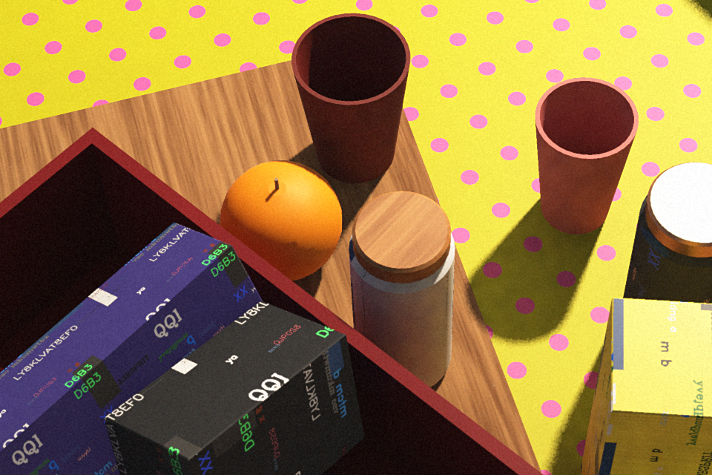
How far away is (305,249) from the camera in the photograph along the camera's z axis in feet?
3.569

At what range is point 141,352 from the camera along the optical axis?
91.5 cm

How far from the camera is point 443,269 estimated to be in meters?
0.984

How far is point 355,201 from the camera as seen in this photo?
1173mm

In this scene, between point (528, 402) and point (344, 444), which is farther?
point (528, 402)

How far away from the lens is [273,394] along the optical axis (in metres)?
0.879

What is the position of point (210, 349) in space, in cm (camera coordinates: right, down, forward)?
(-8.0, 6.2, 91.8)

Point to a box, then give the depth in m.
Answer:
[245,404], 0.872 m

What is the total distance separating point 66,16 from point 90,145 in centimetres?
25.4

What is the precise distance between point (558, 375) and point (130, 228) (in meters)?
0.300

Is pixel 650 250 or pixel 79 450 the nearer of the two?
pixel 79 450

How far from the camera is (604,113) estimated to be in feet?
3.664

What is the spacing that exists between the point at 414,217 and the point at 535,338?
0.561ft

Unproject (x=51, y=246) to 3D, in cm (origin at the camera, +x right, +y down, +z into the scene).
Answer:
(-19.9, 0.6, 109.0)

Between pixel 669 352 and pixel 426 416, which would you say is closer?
pixel 669 352

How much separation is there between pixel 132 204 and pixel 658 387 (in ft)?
1.268

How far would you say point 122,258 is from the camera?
3.769 feet

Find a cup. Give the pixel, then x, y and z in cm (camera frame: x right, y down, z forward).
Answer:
(352, 74), at (-0.2, -11.4, 117.3)

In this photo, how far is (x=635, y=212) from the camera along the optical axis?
1163 mm
